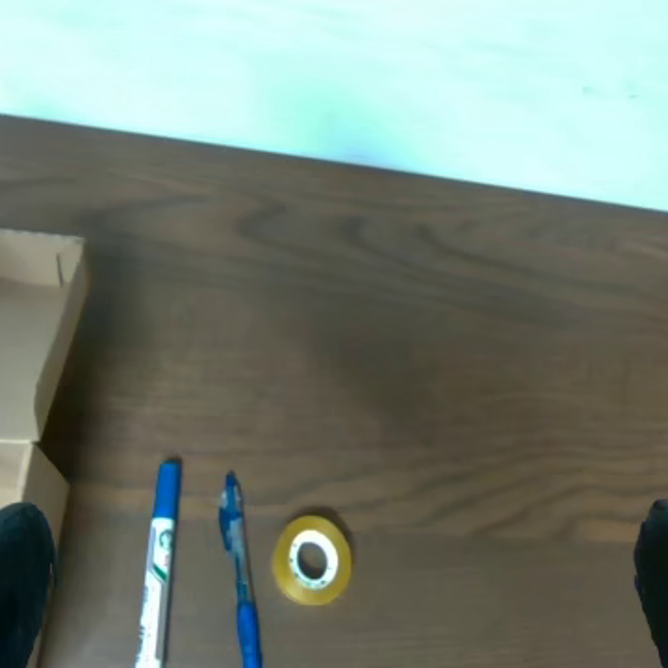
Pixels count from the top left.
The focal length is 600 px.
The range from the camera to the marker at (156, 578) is 39.2 cm.
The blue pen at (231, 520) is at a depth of 42.7 cm.
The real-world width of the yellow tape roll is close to 5.4 cm.
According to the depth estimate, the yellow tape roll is 40.5 cm from the camera.
